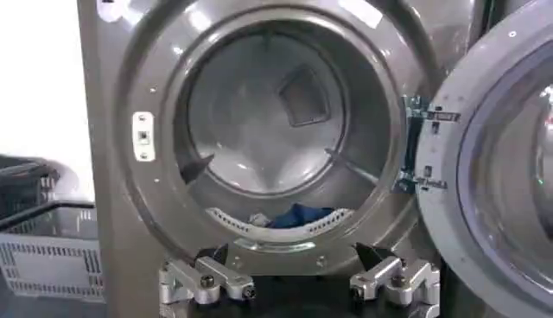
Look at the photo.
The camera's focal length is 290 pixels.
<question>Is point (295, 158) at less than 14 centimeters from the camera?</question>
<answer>yes</answer>
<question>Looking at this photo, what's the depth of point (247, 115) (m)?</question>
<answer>0.080</answer>
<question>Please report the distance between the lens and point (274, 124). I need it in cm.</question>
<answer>8.1</answer>
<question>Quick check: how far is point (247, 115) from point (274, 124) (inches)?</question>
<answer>0.3</answer>
